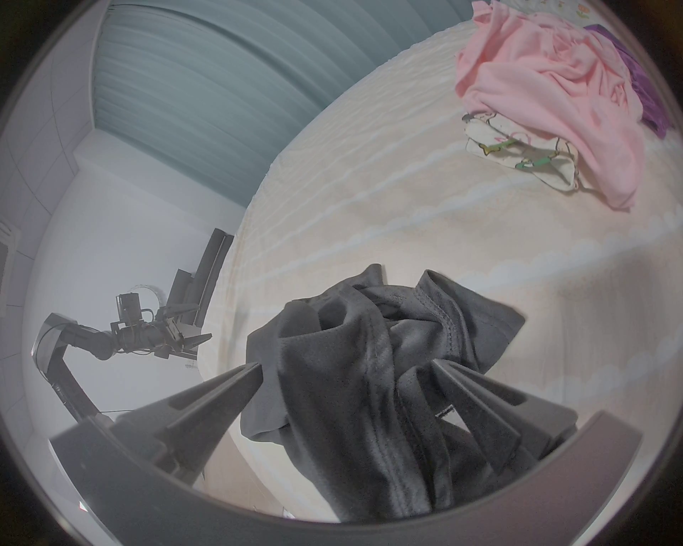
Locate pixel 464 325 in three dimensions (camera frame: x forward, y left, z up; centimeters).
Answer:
(9.7, -7.4, -3.2)

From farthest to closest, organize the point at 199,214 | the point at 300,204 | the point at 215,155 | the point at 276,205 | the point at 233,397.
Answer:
the point at 199,214, the point at 215,155, the point at 276,205, the point at 300,204, the point at 233,397

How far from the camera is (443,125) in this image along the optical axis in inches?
7.10

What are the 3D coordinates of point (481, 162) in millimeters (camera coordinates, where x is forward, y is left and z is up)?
(132, -134, 106)

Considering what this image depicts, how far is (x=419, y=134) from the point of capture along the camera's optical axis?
0.678ft

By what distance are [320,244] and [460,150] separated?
0.713 feet

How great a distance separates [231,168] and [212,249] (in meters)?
0.973

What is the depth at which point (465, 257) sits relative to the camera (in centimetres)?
12.3

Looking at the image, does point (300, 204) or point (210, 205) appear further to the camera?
point (210, 205)

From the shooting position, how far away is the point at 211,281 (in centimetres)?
189.6

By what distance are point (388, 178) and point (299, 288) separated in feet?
0.650

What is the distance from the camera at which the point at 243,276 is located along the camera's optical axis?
0.515m

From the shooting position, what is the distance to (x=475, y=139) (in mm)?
125

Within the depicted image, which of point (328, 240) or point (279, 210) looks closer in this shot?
point (328, 240)

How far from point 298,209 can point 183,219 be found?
234.6 centimetres

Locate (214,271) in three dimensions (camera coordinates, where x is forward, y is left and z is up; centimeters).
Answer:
(194.6, 151.4, 3.0)

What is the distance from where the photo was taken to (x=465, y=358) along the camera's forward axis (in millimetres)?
89

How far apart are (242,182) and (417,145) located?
2272mm

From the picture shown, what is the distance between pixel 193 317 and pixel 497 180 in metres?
2.498

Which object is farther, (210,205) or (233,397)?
(210,205)

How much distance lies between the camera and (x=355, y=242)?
0.218m

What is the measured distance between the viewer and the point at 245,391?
2.87 inches

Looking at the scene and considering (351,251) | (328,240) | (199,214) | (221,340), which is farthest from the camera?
(199,214)
